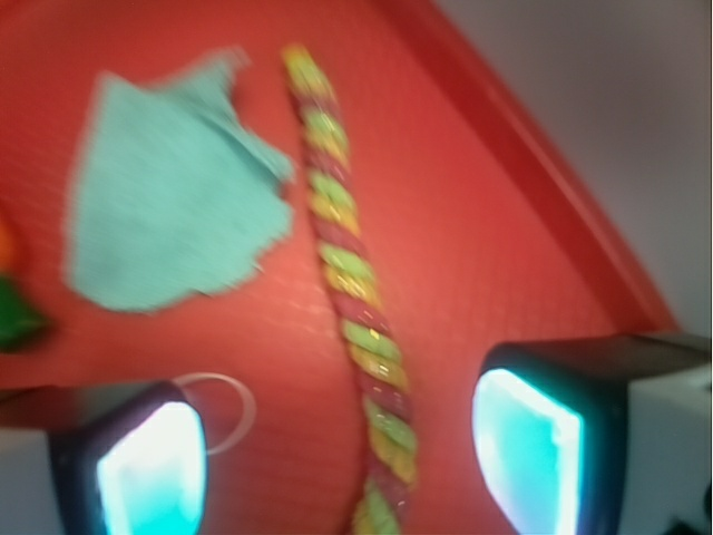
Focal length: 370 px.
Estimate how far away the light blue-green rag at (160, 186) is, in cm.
14.1
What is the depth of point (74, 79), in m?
0.164
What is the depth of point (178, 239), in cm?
14.2
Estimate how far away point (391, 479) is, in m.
0.122
